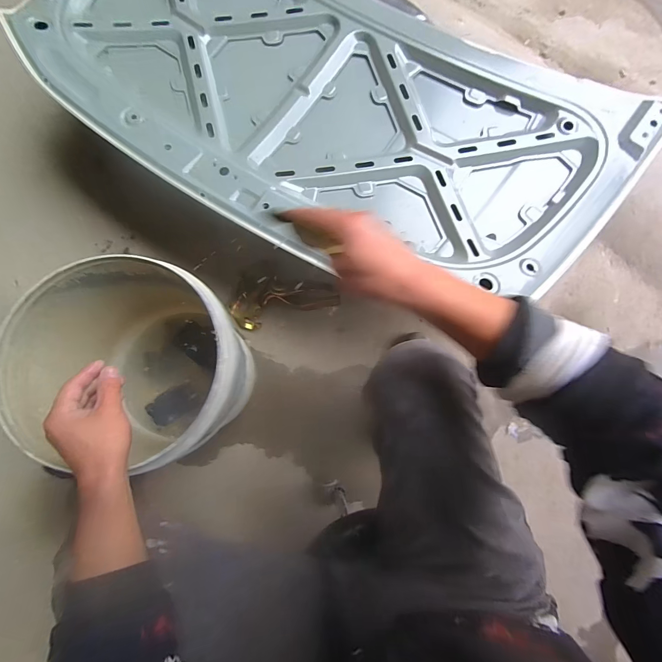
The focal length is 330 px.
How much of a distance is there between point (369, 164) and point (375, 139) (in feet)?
0.236

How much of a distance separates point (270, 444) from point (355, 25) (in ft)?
3.144

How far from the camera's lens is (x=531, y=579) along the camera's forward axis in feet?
1.256

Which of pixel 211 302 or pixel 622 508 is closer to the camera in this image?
pixel 622 508

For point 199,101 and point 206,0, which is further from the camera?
point 206,0

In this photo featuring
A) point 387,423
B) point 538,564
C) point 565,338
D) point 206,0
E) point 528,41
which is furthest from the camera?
point 528,41

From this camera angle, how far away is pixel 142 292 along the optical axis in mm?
672

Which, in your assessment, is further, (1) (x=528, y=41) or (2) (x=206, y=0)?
(1) (x=528, y=41)

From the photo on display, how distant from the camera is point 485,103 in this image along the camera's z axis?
71.1 centimetres

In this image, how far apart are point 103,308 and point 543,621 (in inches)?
31.26

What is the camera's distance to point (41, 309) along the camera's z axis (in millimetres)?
483

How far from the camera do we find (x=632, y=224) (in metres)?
0.862

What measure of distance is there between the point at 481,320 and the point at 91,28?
3.339 ft

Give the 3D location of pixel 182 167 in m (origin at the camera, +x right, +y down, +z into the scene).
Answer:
(-0.278, -0.304, 0.603)

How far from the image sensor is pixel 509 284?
0.583 metres

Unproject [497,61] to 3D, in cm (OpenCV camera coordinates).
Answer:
(36.0, -58.5, 72.5)

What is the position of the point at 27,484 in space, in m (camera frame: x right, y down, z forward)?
(-0.806, 0.408, 0.841)

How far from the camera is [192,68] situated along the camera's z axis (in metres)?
0.706

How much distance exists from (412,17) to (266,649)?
1143mm

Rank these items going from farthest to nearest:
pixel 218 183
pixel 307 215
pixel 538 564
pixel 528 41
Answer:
pixel 528 41 > pixel 218 183 > pixel 538 564 > pixel 307 215

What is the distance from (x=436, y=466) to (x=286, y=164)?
0.602m

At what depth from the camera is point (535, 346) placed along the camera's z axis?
0.252m

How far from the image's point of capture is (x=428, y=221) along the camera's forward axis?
64.4 cm
